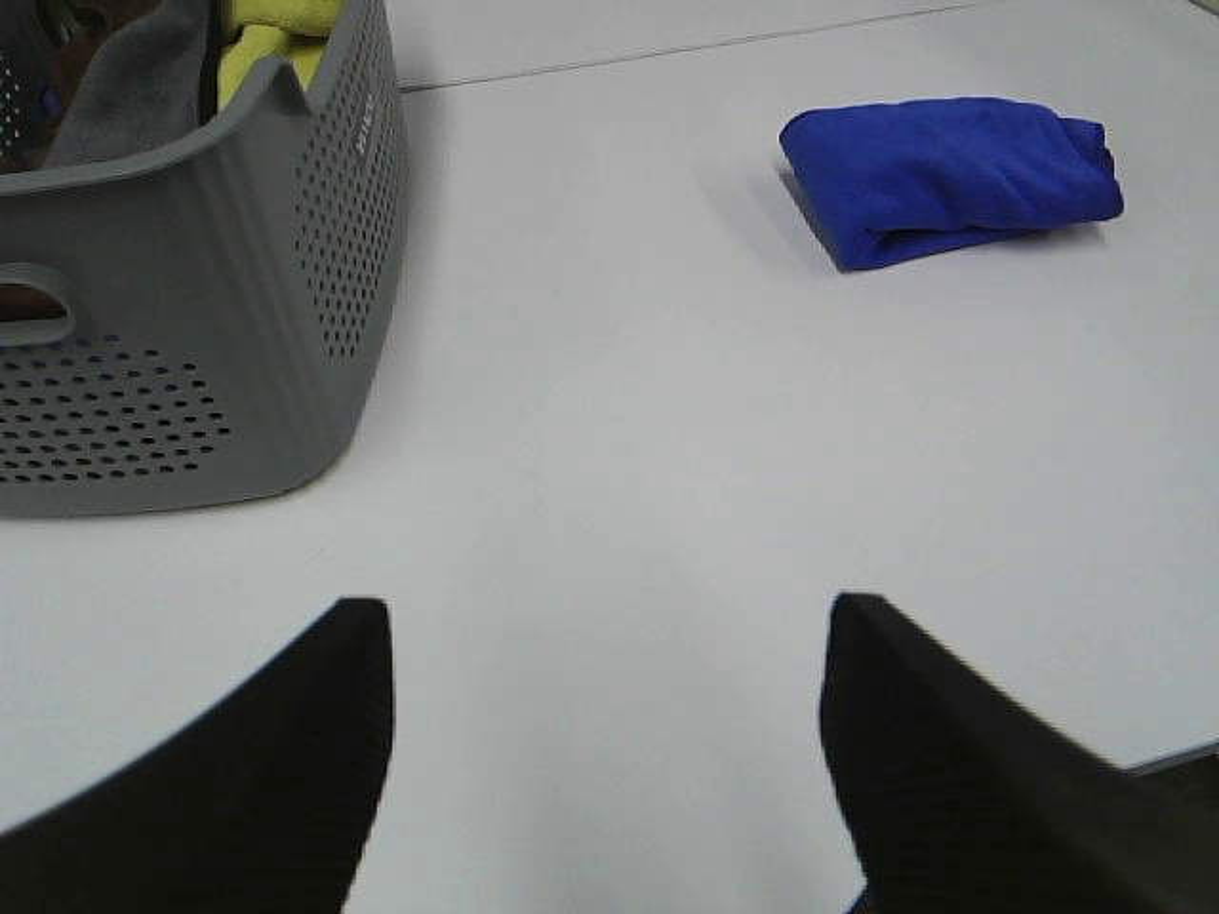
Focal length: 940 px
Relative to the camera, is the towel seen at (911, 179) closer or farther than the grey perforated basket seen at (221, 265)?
Farther
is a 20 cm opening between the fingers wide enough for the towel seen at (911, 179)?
Yep
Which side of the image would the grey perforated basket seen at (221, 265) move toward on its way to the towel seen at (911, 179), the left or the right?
Right
